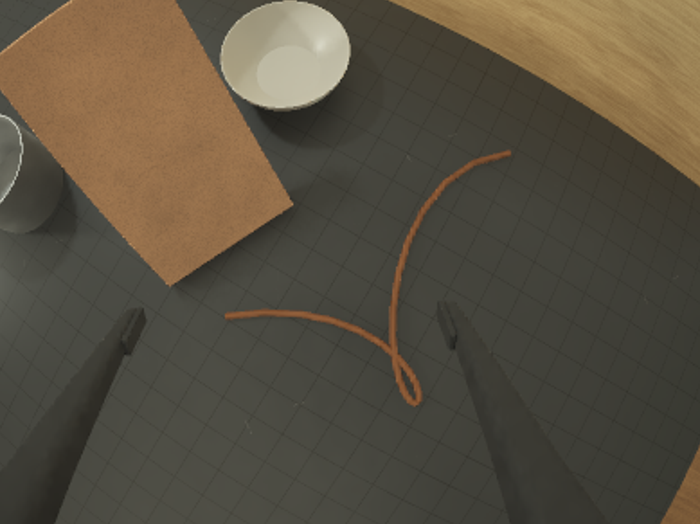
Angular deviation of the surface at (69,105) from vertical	37 deg
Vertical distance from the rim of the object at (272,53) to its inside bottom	0.042 m
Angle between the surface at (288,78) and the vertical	90 deg
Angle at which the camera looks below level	82 deg
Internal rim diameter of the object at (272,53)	0.126 m
